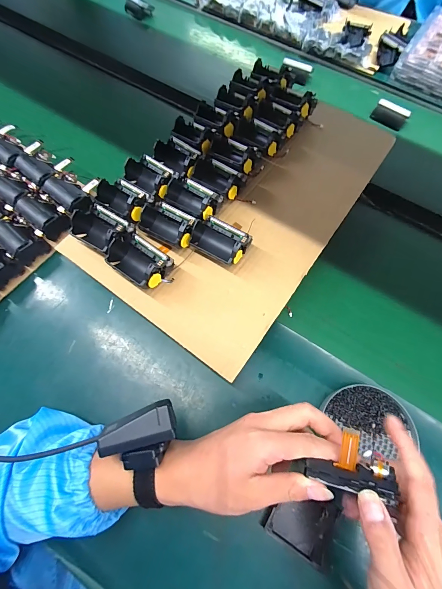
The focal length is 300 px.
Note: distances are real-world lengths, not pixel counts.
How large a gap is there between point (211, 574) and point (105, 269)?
14.31 inches

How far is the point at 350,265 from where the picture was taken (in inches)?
22.53

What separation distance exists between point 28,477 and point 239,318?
265mm

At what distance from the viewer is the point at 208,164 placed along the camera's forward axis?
0.453m

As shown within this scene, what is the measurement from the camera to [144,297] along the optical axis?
0.374m

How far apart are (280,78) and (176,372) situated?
0.525 metres

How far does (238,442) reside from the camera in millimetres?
260

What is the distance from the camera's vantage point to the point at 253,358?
40.5cm

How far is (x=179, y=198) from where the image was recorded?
0.441 m

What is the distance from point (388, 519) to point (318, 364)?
0.190m

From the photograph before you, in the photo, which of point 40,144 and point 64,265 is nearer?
point 64,265

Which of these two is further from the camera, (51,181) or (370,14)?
(370,14)

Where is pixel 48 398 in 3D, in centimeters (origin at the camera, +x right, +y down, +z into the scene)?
(-22.3, 13.3, 38.6)

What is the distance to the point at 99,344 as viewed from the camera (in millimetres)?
408

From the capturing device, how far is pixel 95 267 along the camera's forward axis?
15.39 inches

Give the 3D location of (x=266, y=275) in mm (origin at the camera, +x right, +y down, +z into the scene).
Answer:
(61, -26, 399)

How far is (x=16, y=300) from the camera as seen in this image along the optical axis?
432 mm

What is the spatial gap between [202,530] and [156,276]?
0.948 ft

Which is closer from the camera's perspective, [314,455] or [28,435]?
[314,455]

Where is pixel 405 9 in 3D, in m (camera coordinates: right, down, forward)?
(0.560, -0.865, 0.874)

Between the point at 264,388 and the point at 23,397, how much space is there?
1.024 feet

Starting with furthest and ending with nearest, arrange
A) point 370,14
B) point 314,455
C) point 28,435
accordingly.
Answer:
1. point 370,14
2. point 28,435
3. point 314,455

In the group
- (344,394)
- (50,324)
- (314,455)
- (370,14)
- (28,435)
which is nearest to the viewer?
(314,455)
